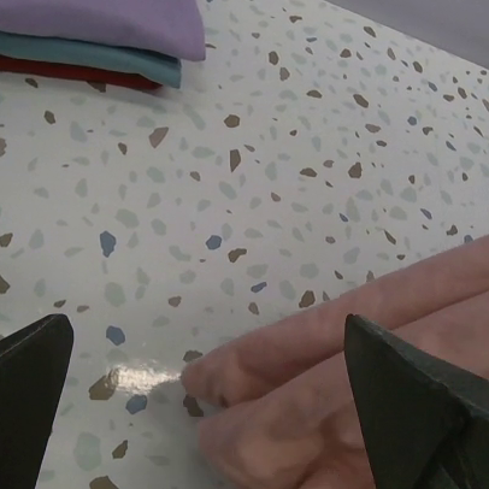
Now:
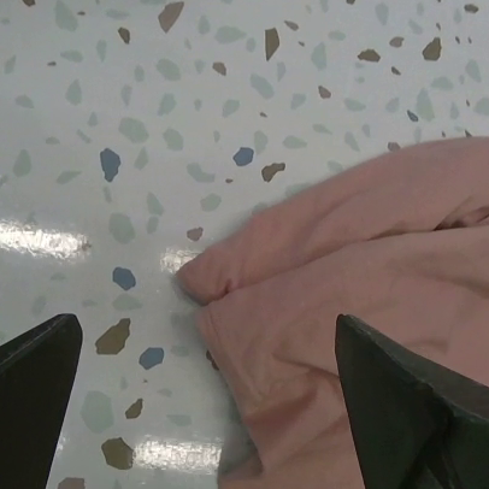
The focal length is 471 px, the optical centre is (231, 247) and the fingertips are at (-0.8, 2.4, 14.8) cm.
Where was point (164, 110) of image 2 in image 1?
[152, 204]
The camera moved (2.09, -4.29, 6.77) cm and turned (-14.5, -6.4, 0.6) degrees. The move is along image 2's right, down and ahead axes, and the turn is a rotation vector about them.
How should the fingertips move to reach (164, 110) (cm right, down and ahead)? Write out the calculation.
Match in image 1: (152, 204)
Lens distortion: small
Without the rotation = (152, 204) rotated by (14.5, 6.4, -0.6) degrees = (202, 80)
Shift in x = 202 - 164 = 38 px
Pixels from centre = 202 - 231 = -29 px
Depth = (focal length · move right - pixels from centre · move ahead) / shift = (471 · 2.09 - (-29) · 6.77) / 38 = (984.39 - (-196.33)) / 38 = 1180.72 / 38 = 31.1 cm
Right of the camera = (x - centre x) · depth / focal length = (164 - 231) · 31.1 / 471 = -4.4 cm
Down from the camera = (y - centre y) · depth / focal length = (110 - 247) · 31.1 / 471 = -9.0 cm
From the fingertips = (right, down, depth) - fingertips = (-4.4, -9.0, 31.1) - (-0.8, 2.4, 14.8) = (-3.6, -11.4, 16.3) cm
Between the fingers? no
